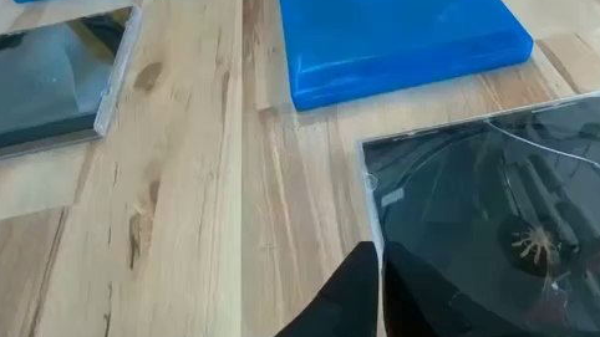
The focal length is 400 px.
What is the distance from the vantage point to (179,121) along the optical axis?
0.246 metres

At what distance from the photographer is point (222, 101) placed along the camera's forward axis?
0.250 metres

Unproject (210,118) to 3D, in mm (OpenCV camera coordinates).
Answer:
(-51, -29, 242)

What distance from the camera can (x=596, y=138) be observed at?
0.171 m

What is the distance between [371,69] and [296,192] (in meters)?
0.082

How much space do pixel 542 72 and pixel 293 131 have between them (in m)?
0.139

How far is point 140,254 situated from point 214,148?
0.219ft

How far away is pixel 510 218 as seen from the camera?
155mm

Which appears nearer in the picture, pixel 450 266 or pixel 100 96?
pixel 450 266

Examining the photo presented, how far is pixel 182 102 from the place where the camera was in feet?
0.844

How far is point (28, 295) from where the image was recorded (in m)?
0.190

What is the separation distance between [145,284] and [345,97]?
13.6 centimetres

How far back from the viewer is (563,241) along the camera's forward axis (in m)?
0.145

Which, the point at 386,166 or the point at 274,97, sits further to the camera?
the point at 274,97

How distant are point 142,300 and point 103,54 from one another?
206 mm

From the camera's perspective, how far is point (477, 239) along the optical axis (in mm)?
153

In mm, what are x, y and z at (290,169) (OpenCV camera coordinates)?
(-4, 1, 203)

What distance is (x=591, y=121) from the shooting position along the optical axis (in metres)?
0.179

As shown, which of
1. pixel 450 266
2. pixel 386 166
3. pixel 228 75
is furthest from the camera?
pixel 228 75

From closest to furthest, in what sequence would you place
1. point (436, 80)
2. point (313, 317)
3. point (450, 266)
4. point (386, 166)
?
1. point (313, 317)
2. point (450, 266)
3. point (386, 166)
4. point (436, 80)

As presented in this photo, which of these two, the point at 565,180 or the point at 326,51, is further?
the point at 326,51

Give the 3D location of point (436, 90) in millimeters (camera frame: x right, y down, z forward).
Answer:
(75, -43, 216)

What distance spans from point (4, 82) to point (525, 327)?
1.172 ft
